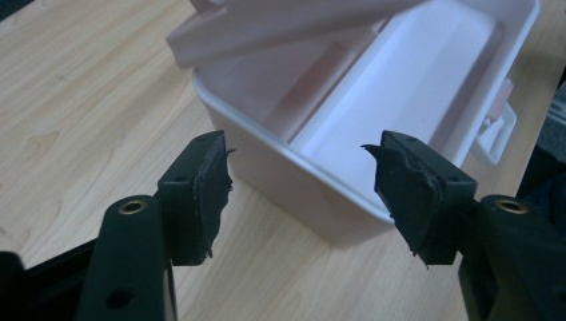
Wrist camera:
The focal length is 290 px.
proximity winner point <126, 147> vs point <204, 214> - Point <204, 214>.
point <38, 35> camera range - 13.7 in.
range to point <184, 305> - 9.3 in.
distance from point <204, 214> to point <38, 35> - 16.4 in.
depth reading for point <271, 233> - 10.3 in.
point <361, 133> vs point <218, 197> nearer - Point <218, 197>.
